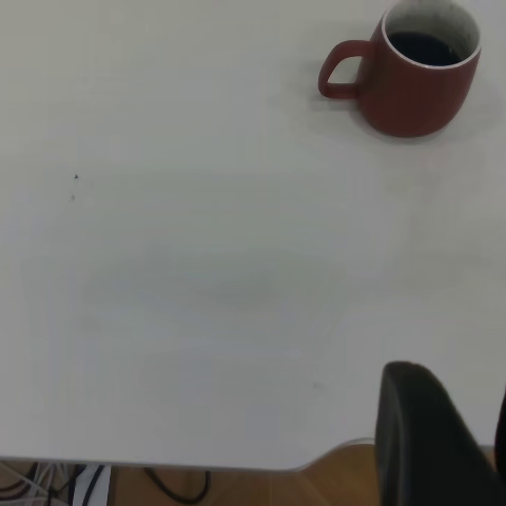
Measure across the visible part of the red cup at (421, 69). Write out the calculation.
Physical size ≈ 9.4 cm
Endpoints: (371, 37), (465, 98)
Size in pixels = sqrt((465 - 371)^2 + (98 - 37)^2) = 112 px
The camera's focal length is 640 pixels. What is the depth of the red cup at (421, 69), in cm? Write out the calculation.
Depth = focal length * physical size / size in pixels = 640 * 9.4 / 112 = 53.7 cm
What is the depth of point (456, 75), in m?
0.51
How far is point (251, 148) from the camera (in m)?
0.58
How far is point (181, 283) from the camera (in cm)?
52.0
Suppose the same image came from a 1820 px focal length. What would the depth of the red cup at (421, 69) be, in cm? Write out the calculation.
Depth = focal length * physical size / size in pixels = 1820 * 9.4 / 112 = 152.8 cm
